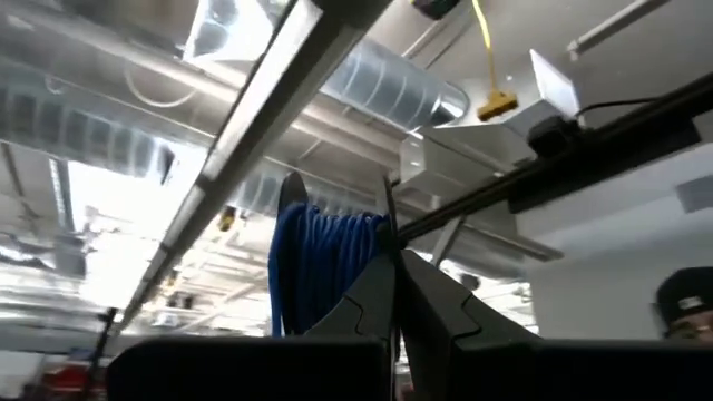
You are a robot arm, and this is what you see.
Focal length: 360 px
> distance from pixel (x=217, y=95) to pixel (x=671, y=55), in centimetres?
Approximately 267.7 cm
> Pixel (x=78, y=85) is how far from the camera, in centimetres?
Approximately 221.7 cm
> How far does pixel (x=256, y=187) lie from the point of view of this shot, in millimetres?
Approximately 2738 mm
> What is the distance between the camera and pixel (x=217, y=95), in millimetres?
Approximately 2210 mm
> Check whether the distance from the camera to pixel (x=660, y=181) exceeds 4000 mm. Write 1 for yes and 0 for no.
0
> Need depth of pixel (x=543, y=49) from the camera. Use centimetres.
Approximately 206.2 cm
